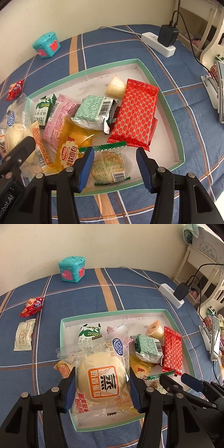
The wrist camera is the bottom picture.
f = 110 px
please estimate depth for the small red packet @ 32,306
roughly 20.8 cm

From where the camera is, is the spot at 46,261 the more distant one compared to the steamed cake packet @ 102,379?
yes

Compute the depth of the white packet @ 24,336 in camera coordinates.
roughly 19.3 cm

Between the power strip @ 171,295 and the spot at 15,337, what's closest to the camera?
the spot at 15,337

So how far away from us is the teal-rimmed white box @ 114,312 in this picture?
roughly 24.5 cm

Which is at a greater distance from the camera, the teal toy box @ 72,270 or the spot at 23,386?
the teal toy box @ 72,270

